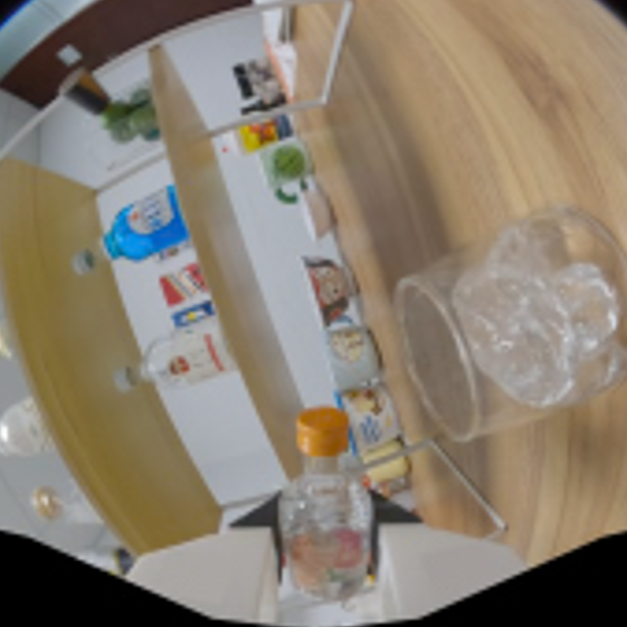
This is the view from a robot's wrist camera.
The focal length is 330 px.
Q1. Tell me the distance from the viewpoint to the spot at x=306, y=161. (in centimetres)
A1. around 58.6 cm

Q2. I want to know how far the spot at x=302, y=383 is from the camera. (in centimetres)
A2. around 208.7 cm

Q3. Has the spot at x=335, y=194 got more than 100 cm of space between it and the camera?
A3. no

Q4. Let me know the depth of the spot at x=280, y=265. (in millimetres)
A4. around 1996 mm

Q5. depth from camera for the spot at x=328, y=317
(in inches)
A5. around 22.9 in

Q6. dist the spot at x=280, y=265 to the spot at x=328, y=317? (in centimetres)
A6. around 146.5 cm

